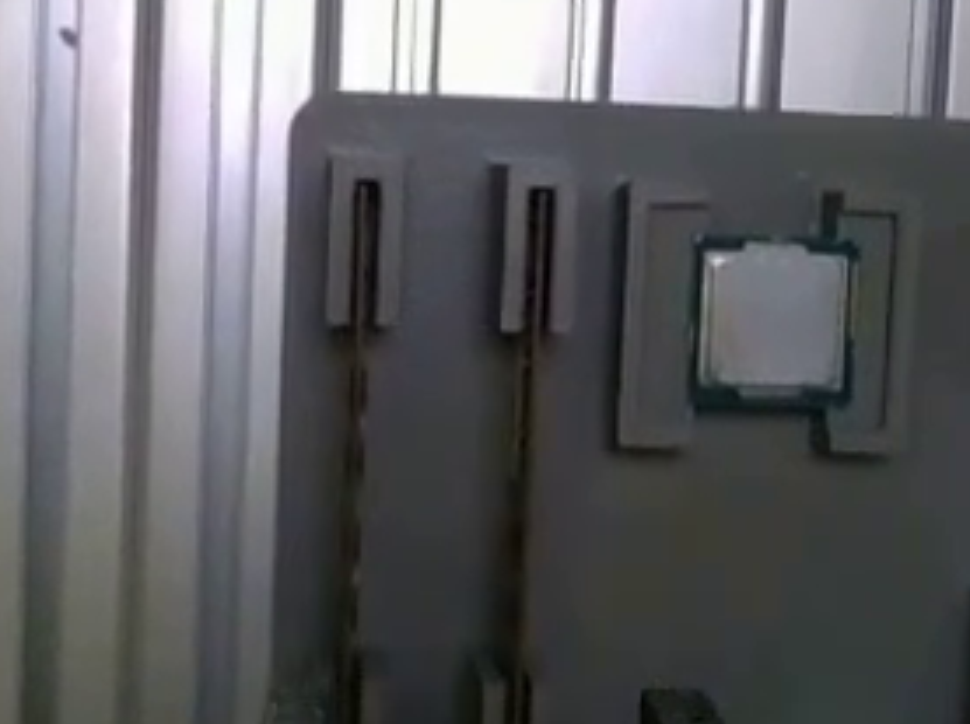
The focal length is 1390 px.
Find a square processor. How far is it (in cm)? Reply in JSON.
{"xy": [775, 299], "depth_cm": 29.8}
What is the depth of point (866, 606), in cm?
31.5
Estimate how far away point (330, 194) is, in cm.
28.7
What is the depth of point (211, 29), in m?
0.306
